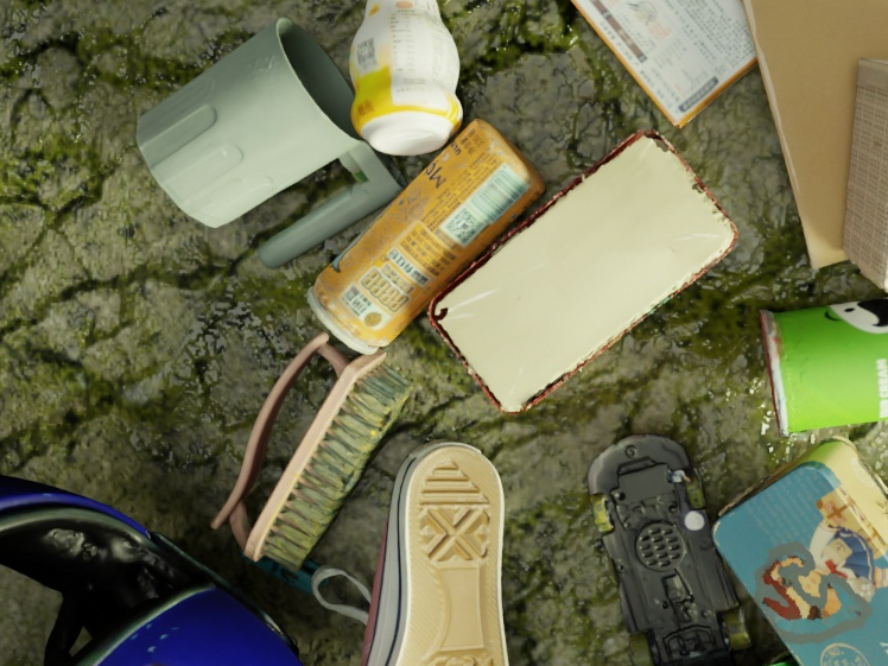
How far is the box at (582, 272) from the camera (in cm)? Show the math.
Edge pixels: (462, 362), (699, 178)
Physical size ≈ 16.9 cm
Size in pixels = √((699 - 462)² + (362 - 178)²) = 300 px
Focal length ≈ 1090 px
Depth = focal length × physical size / size in pixels = 1090 × 16.9 / 300 = 61.4 cm
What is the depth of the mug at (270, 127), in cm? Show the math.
Edge pixels: (175, 204), (348, 82)
Physical size ≈ 12.4 cm
Size in pixels = √((348 - 175)² + (204 - 82)²) = 212 px
Depth = focal length × physical size / size in pixels = 1090 × 12.4 / 212 = 63.8 cm
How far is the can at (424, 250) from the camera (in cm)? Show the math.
Edge pixels: (516, 148), (330, 334)
Physical size ≈ 15.4 cm
Size in pixels = √((516 - 330)² + (334 - 148)²) = 263 px
Depth = focal length × physical size / size in pixels = 1090 × 15.4 / 263 = 63.8 cm
